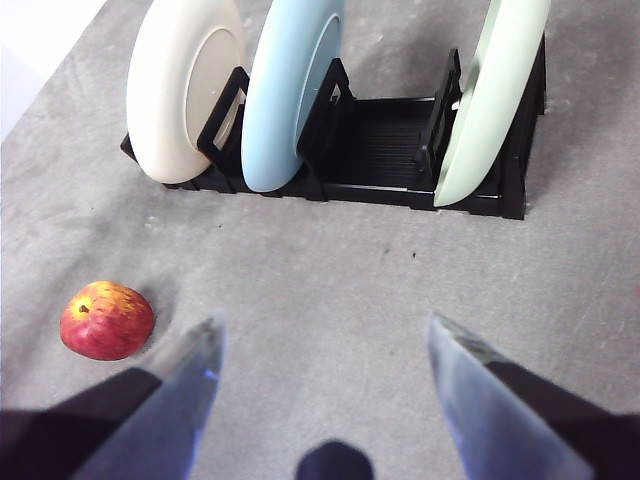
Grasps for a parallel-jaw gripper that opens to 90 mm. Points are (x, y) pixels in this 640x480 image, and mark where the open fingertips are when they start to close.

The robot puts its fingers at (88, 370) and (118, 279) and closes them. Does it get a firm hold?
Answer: Yes

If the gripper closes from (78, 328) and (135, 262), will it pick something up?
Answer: No

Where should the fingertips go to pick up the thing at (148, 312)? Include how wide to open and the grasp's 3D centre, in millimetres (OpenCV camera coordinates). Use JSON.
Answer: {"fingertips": [[83, 368], [134, 278]], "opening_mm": 90, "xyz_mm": [-205, 78, 425]}

